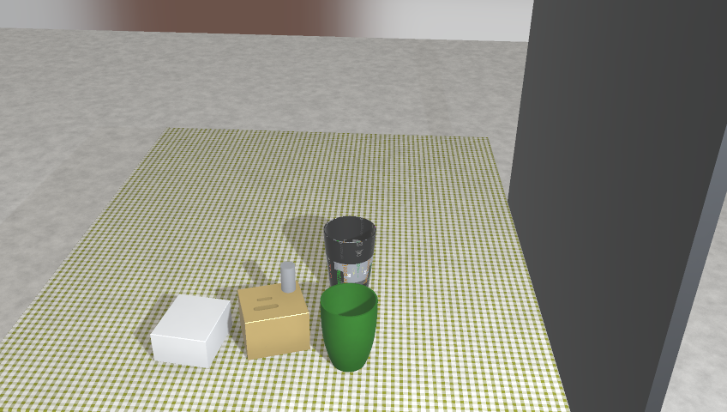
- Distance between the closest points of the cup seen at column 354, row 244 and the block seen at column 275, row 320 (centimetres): 6.2 cm
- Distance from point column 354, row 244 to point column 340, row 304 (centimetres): 10.4 cm
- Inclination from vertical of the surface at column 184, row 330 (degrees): 90°
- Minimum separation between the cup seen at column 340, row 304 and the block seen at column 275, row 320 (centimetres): 2.4 cm
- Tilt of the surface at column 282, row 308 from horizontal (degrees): 1°
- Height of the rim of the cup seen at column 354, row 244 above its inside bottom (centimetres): 13.0 cm
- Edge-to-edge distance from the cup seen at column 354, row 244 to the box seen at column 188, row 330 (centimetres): 17.0 cm
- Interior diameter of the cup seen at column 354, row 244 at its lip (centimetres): 8.3 cm
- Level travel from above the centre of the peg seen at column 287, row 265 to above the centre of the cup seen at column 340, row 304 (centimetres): 12.9 cm
